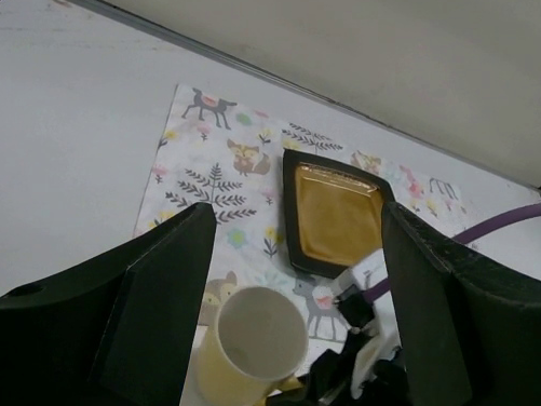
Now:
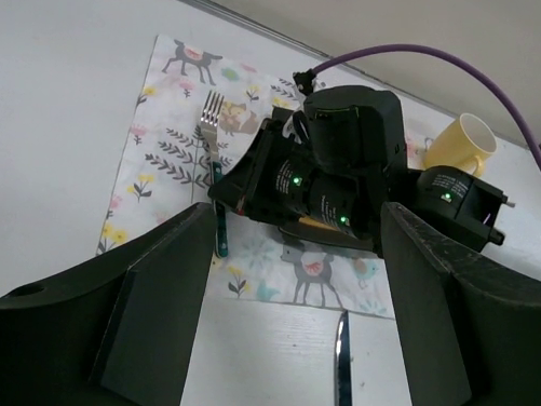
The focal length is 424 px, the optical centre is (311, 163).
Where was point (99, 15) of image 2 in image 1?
[126, 67]
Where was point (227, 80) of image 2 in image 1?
[241, 124]
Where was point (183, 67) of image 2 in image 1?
[200, 113]
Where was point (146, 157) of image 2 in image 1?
[166, 195]
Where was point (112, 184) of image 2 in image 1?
[135, 219]
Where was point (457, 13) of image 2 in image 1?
[455, 61]
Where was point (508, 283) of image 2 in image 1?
on the gripper
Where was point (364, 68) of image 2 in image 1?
[369, 113]
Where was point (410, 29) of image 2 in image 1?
[412, 76]
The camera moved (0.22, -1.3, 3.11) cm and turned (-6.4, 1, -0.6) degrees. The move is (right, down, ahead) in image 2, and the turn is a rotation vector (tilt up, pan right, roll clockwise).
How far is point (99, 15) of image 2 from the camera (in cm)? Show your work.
In image 1: (126, 67)
Lens distortion: small
Without the rotation = (126, 67) rotated by (6.4, -1, 0.6) degrees = (112, 13)
Disparity in x = 112 − 99 = 13 px
Pixels from centre = 112 − 311 = -199 px
Depth = (focal length × move right − pixels from centre × move ahead) ÷ disparity = (424 × 0.22 − (-199) × 3.11) ÷ 13 = (93.28 − (-618.89)) ÷ 13 = 712.17 ÷ 13 = 54.8 cm
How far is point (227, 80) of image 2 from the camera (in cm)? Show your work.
In image 1: (241, 124)
Lens distortion: small
Without the rotation = (241, 124) rotated by (6.4, -1, 0.6) degrees = (233, 75)
Disparity in x = 233 − 227 = 6 px, too small to triangulate
Depth ≈ 59.7 cm
